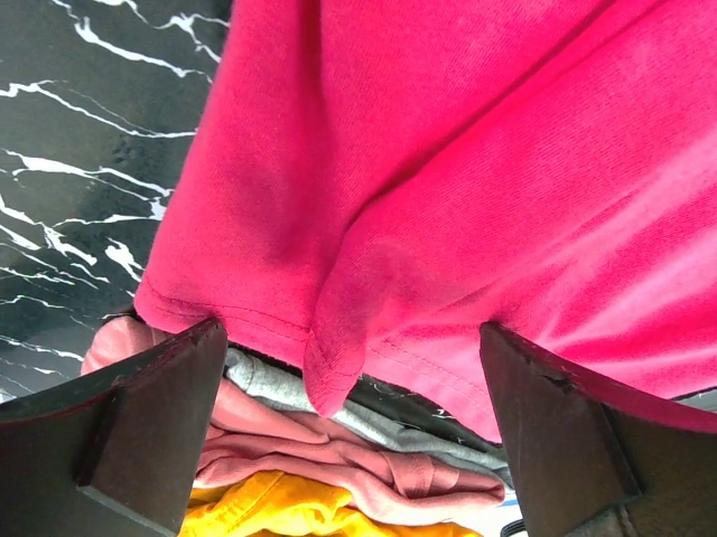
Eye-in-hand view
Is it pixel 429,21 or pixel 70,69 that's farther from the camera?
(A) pixel 70,69
(B) pixel 429,21
Answer: (A)
What's the length of the vector from pixel 440,60 to pixel 1,323?
(A) 23 centimeters
(B) 13 centimeters
(C) 4 centimeters
(D) 7 centimeters
Answer: (A)
Next, the distance between pixel 610,358 and pixel 14,294.
(A) 46 centimeters
(B) 23 centimeters
Answer: (B)
How far does the camera sit from pixel 610,358?
(A) 7 centimeters
(B) 4 centimeters
(C) 14 centimeters
Answer: (C)
Tell me how far into the scene pixel 440,60 sits, measured from the camera.
(A) 5 centimeters
(B) 8 centimeters
Answer: (B)
Tell me the distance from the viewpoint to pixel 14,294.
(A) 38 centimeters
(B) 18 centimeters
Answer: (B)
